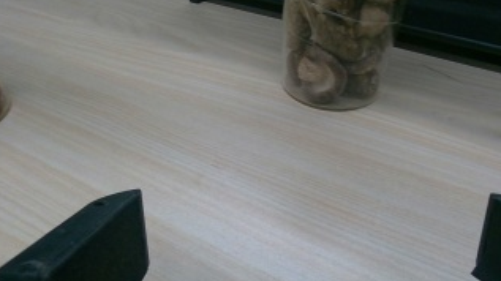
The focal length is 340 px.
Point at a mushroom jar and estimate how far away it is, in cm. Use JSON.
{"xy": [342, 21], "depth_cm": 17.3}
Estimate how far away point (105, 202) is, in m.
0.075
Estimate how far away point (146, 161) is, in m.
0.170
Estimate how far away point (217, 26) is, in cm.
28.1
